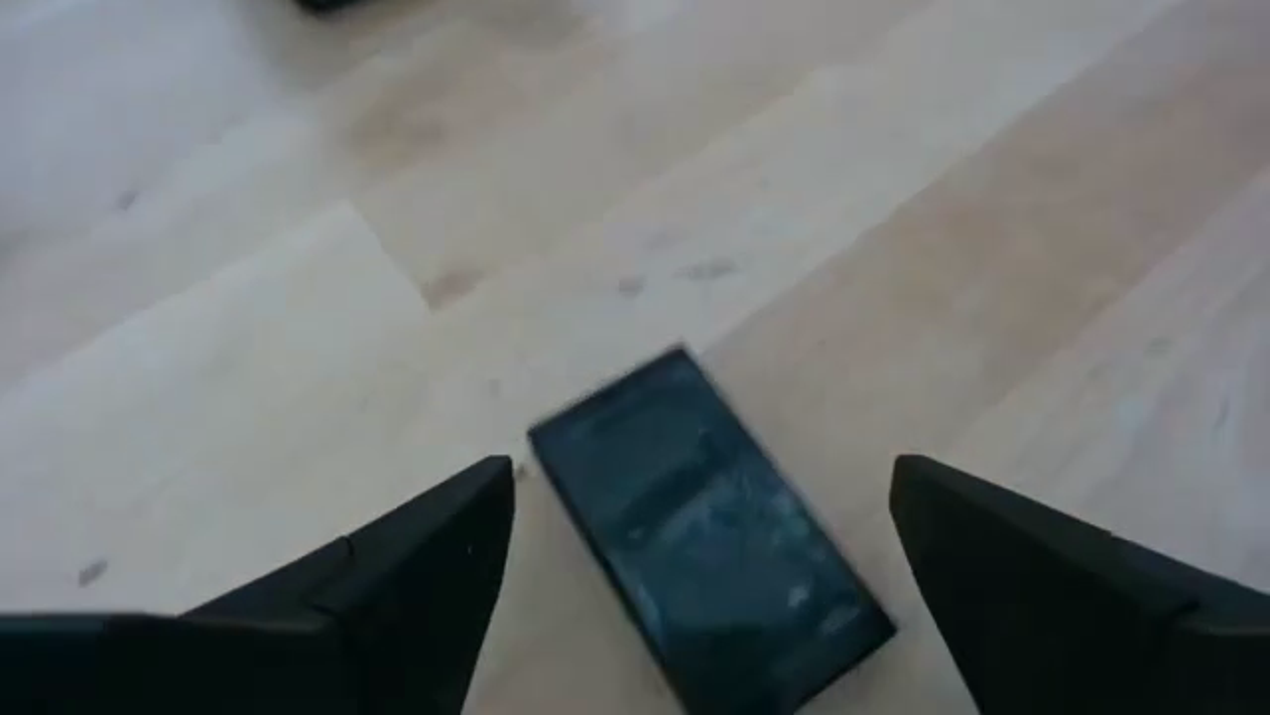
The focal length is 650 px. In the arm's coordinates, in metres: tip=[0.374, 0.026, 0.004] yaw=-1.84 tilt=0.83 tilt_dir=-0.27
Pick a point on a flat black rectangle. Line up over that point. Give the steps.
Flat black rectangle: pixel (705, 525)
Where the gripper would land: (699, 476)
Offset right in the image ≈ 0.000 m
Offset up in the image ≈ -0.008 m
Image right, in the arm's axes = (cos(yaw), sin(yaw)) = (cos(-1.84), sin(-1.84)) = (-0.266, -0.964)
Image up, in the arm's axes = (-sin(yaw), cos(yaw)) = (0.964, -0.266)
Move = offset right × image right + offset up × image up = 0.000 × (-0.266, -0.964) + (-0.008) × (0.964, -0.266) = (-0.008, 0.002) m
Target = tip + move = (0.374, 0.026) + (-0.008, 0.002) = (0.366, 0.028) m
Distance to move = √((-0.008)² + 0.002²) = 0.008 m
Lined up to begin with (within 0.02 m)? 0.008 < 0.02, so yes
